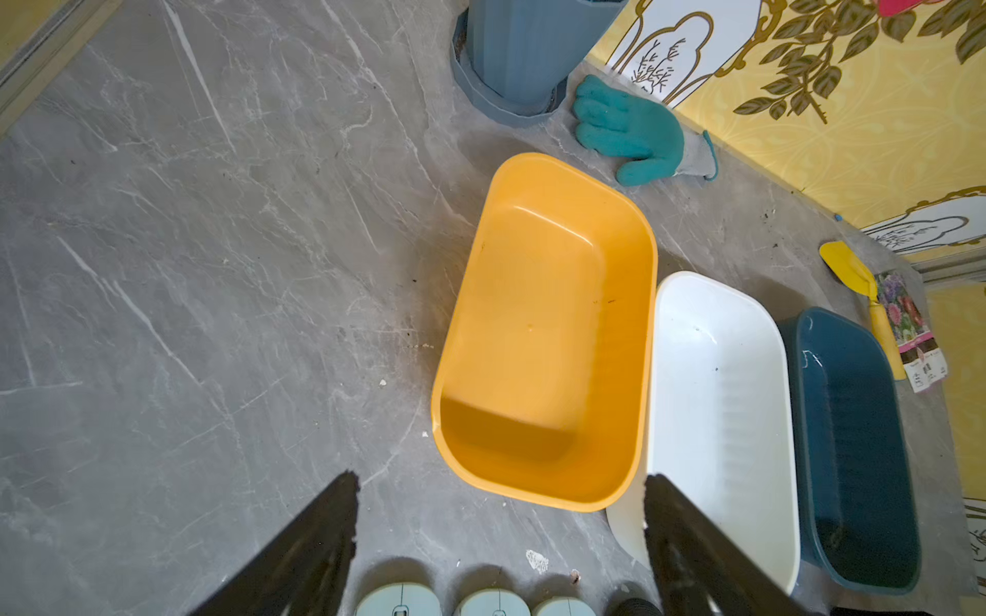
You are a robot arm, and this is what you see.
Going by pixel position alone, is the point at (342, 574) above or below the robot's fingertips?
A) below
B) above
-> A)
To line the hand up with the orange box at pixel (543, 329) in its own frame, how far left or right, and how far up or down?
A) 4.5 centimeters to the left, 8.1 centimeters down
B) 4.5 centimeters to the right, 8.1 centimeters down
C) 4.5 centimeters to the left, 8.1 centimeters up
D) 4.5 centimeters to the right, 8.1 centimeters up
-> B)
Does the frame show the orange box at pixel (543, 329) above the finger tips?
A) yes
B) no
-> A)
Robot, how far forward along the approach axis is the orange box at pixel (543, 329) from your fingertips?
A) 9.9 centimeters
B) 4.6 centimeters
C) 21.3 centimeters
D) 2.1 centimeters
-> C)
